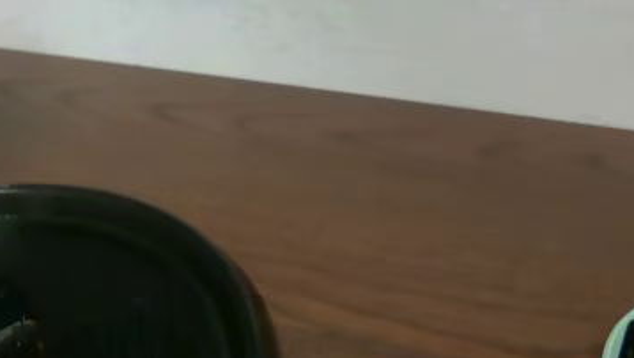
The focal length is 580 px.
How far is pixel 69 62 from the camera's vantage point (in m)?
0.695

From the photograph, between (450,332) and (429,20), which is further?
(429,20)

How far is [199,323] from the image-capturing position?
0.324 m

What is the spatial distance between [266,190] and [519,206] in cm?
19.7

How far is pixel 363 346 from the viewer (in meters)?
0.325

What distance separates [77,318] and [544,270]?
293mm

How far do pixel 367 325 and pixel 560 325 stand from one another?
0.114 metres

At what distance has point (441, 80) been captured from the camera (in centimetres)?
57.8

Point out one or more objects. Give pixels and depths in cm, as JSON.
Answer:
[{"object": "black tray", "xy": [154, 323], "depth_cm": 32.9}]

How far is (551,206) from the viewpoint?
44.1 cm

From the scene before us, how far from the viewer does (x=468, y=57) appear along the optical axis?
557 millimetres

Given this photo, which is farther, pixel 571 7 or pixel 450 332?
pixel 571 7

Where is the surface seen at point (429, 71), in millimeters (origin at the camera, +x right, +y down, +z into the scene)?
(114, -109, 576)

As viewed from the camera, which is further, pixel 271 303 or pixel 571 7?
pixel 571 7

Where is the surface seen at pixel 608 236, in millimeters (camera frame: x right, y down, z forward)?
(209, 41, 409)

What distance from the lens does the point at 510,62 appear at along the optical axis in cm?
54.9

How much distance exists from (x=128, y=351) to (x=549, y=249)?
280 mm

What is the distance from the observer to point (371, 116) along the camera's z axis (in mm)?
573
